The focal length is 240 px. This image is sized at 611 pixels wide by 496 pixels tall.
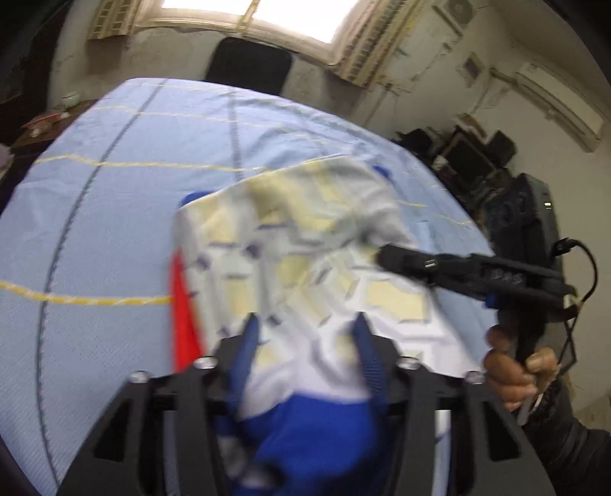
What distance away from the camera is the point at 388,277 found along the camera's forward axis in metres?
0.169

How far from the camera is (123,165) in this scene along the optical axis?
0.174 meters

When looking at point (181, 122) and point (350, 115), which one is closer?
point (181, 122)

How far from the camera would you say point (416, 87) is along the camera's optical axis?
1.173m

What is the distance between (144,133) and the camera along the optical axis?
0.218 m

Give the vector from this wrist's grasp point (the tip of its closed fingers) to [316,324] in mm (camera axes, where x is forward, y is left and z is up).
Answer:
(1, -6, -2)

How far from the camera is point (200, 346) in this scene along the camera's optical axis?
0.371 feet

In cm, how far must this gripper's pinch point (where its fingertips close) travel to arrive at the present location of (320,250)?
5.6

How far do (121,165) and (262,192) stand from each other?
173 mm

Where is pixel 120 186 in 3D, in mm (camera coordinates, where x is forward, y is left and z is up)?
(160, 172, 68)

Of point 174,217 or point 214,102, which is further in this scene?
point 214,102

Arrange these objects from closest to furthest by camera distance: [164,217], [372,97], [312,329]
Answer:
[312,329]
[164,217]
[372,97]

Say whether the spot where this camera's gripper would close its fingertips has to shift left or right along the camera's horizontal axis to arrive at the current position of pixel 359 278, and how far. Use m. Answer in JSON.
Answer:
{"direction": "right", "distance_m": 0.037}

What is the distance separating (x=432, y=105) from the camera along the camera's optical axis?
50.45 inches

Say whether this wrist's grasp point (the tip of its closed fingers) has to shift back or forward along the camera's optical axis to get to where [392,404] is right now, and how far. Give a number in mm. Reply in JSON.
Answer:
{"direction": "back", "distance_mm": 69}

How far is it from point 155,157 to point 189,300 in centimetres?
18.3

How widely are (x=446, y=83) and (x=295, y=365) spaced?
1.995 metres

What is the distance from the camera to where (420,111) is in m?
1.333

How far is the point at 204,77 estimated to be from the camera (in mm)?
821

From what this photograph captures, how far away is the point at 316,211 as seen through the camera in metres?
0.166

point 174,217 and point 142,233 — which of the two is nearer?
point 142,233

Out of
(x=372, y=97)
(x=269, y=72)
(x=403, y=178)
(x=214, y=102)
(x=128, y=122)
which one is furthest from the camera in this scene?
(x=372, y=97)

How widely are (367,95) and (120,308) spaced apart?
5.218 ft

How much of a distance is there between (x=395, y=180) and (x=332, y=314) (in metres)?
0.423

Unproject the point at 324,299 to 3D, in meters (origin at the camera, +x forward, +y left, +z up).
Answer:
(0.145, -0.011, -0.025)

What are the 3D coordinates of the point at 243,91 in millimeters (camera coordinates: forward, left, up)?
(433, 147, 394)
